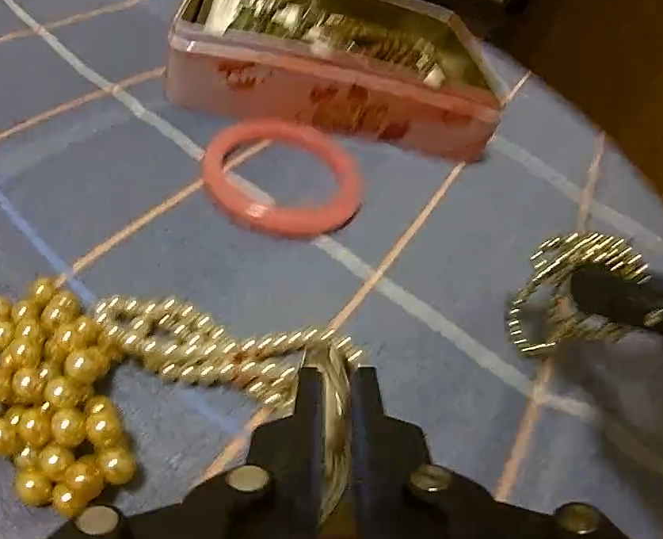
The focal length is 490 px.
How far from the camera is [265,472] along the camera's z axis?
0.079 m

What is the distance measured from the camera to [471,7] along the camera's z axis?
284.1 centimetres

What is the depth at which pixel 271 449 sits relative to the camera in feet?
0.294

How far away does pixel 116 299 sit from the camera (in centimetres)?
15.9

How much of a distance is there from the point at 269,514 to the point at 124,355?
9.7 centimetres

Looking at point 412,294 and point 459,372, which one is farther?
point 412,294

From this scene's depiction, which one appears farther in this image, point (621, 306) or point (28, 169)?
point (28, 169)

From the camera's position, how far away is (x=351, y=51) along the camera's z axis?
31.2cm

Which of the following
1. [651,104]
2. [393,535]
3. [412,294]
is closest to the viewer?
[393,535]

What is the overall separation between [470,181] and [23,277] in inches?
9.45

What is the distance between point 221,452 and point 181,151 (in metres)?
0.144

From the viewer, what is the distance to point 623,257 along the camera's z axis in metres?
0.165

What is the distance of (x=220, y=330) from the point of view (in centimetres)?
16.5

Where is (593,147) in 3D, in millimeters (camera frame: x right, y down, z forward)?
(223, -103, 362)

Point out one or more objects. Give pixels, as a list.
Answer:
- pearl strand (183, 337)

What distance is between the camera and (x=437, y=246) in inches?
9.16

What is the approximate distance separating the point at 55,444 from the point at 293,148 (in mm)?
184

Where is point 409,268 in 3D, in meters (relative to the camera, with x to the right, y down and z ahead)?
(0.035, 0.000, 0.218)
